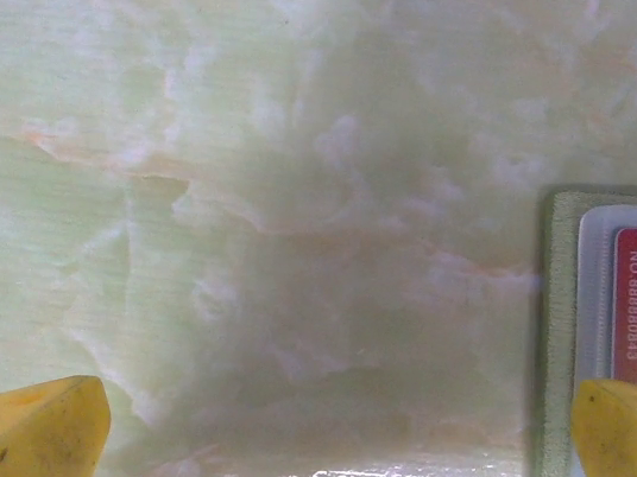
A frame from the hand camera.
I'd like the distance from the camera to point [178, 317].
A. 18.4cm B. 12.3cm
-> B. 12.3cm
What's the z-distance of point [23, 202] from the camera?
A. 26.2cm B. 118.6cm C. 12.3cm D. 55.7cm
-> C. 12.3cm
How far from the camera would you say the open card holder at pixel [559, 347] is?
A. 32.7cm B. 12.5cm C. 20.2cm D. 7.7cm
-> B. 12.5cm
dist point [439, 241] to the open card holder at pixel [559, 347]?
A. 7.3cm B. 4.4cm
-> B. 4.4cm
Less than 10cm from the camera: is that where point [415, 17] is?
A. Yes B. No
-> B. No
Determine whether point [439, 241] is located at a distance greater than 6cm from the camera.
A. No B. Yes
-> B. Yes
